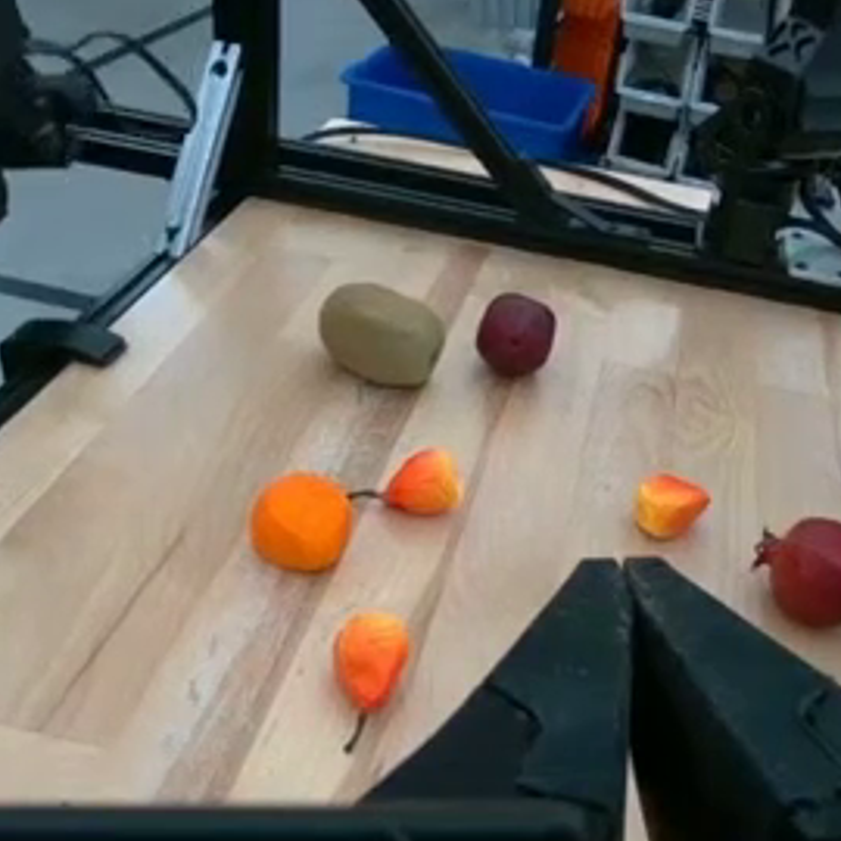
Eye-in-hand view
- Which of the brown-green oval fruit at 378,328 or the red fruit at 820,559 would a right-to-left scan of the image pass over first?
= the red fruit
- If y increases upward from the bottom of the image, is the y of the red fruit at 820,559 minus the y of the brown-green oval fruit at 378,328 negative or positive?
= negative
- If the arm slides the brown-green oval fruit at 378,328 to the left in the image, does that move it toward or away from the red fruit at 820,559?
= away from
